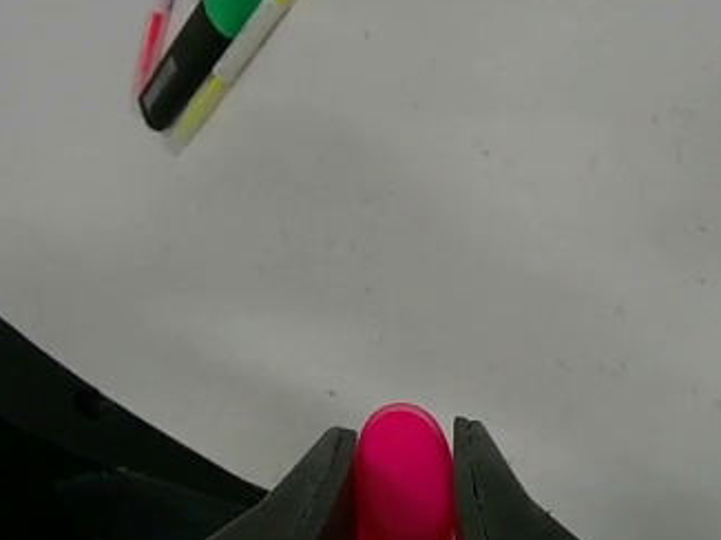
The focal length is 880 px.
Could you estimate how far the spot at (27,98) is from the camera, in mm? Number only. 562
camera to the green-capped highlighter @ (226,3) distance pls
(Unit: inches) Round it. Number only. 16
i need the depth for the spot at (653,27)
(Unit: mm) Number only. 272
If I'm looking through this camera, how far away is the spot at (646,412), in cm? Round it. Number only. 27
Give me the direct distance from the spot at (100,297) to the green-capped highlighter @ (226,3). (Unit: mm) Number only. 190
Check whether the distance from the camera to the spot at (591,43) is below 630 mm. Yes
